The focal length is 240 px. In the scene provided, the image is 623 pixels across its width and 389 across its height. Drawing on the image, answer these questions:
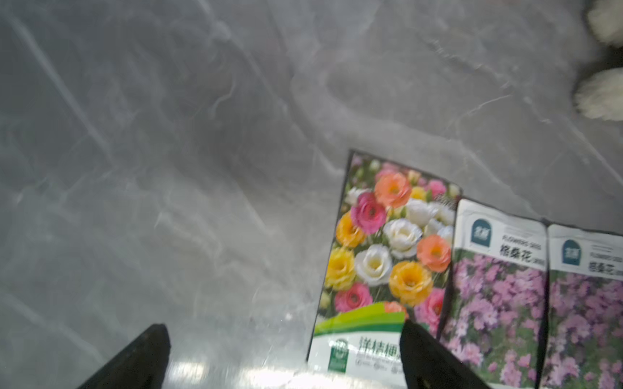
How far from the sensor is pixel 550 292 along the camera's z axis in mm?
263

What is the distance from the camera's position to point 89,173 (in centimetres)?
17.2

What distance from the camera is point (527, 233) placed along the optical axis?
0.870 feet

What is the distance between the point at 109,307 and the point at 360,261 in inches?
7.97

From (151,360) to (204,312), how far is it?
0.387 ft

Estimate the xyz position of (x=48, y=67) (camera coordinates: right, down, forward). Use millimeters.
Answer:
(-204, -93, 171)

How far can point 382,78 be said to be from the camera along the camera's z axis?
0.781ft

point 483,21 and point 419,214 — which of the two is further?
point 483,21

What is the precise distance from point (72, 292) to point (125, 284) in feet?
0.120

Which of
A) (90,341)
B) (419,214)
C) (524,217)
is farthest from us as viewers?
(524,217)

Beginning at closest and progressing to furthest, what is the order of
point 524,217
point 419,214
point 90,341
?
point 90,341
point 419,214
point 524,217

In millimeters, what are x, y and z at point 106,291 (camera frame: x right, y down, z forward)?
(-155, 68, 168)

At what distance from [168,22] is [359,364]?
1.036 ft

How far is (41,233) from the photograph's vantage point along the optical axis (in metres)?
0.161

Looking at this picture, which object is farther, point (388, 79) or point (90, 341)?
point (388, 79)

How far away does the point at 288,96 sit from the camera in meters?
0.214

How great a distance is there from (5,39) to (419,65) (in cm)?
34.7

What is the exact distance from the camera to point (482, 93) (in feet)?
0.865

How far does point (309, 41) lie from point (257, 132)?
9.4 centimetres

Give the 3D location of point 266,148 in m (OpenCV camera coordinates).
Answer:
(-0.040, -0.037, 0.206)

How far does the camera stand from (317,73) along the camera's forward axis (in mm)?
223

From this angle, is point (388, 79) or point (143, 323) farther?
point (388, 79)

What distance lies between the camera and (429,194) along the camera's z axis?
24.0 cm
